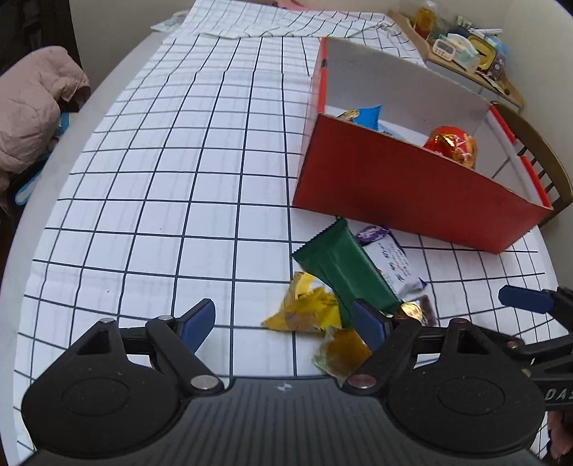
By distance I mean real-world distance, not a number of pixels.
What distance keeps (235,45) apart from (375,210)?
471 mm

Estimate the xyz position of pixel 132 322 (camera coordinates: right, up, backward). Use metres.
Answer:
(-0.120, -0.066, -0.182)

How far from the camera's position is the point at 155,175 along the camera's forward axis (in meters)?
0.255

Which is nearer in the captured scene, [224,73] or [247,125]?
[247,125]

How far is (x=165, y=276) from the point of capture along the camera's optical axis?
0.675ft

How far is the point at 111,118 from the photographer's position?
11.68 inches

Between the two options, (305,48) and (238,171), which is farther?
(305,48)

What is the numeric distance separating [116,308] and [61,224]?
0.123 meters

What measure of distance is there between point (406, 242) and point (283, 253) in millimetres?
130

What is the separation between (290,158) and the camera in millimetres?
292

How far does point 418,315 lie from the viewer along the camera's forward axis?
0.192m

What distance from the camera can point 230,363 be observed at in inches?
7.12

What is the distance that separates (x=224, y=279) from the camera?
21.3 centimetres

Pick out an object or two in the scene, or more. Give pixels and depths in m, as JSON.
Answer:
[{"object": "green pack", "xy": [343, 272], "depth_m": 0.204}, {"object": "orange sweet", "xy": [340, 352], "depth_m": 0.170}, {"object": "yellow wrapper", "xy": [304, 308], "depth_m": 0.171}, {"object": "checked cloth", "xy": [161, 186], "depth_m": 0.249}]

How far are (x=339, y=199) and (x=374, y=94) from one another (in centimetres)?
21.2

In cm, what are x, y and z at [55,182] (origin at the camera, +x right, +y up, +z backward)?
(-27.7, 6.8, -23.2)

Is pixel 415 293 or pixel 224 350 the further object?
pixel 415 293

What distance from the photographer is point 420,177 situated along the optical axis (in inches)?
7.44
